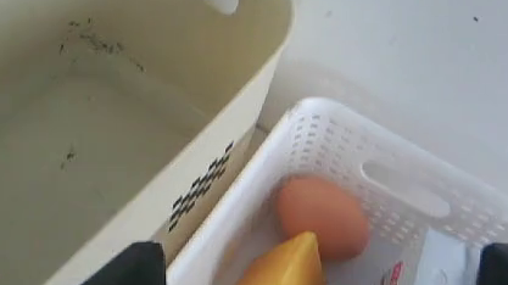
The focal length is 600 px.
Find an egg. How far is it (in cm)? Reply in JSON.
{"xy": [312, 204], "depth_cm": 33.4}
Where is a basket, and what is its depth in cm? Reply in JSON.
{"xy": [409, 191], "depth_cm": 33.2}
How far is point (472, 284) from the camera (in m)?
0.252
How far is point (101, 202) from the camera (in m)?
0.347
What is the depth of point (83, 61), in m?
0.397
